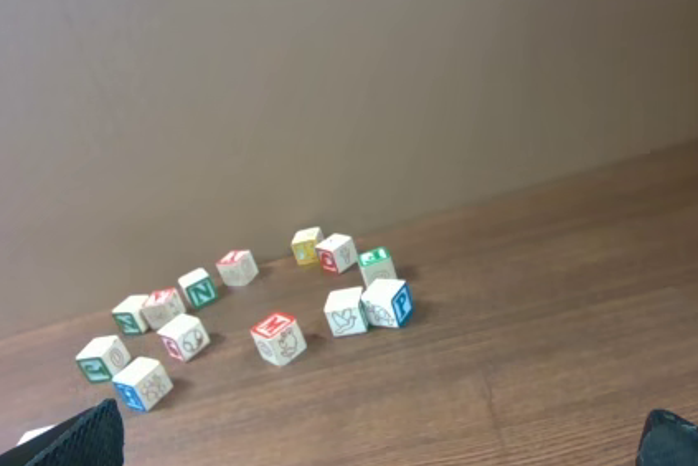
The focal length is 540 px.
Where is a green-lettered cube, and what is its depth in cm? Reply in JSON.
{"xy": [101, 361], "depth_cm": 48.8}
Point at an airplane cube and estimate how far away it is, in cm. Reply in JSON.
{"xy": [142, 382], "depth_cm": 43.3}
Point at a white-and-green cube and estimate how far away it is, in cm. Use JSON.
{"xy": [377, 261], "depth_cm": 50.1}
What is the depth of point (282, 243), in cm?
64.4
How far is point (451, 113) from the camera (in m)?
0.593
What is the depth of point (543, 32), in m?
0.564
